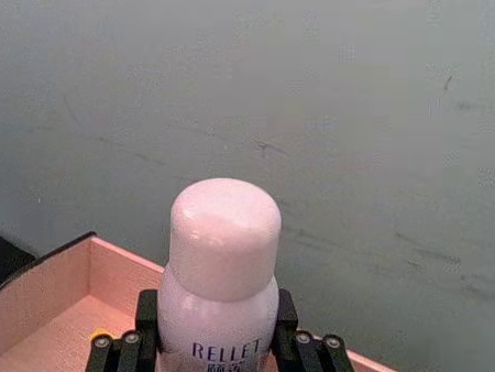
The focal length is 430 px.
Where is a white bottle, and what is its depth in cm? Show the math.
Pixel: (217, 294)
Endpoints: (160, 288), (278, 292)
Apparent span = √((278 - 160)² + (292 - 288)²) = 118 px
Actual span ≈ 3.8 cm
Distance from the camera = focal length · actual span / apparent span = 430 · 3.8 / 118 = 13.8 cm
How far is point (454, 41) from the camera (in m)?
0.24
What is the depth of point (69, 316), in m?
0.33
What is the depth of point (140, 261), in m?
0.32
